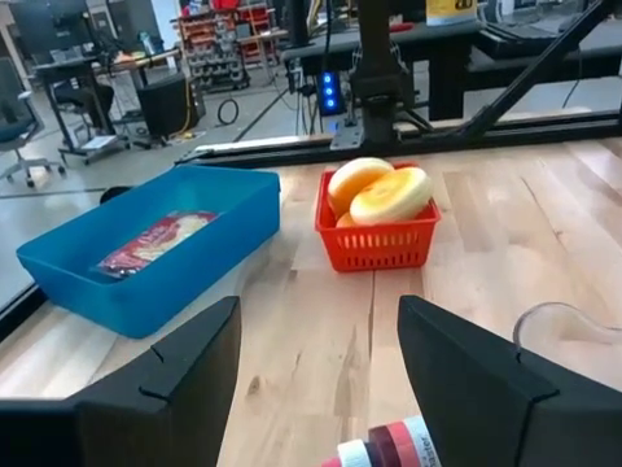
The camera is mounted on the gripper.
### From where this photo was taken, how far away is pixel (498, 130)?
around 0.678 m

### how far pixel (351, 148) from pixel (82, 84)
around 4.259 m

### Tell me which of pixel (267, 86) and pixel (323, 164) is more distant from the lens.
pixel (267, 86)

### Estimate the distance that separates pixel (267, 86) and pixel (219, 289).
around 5.698 m

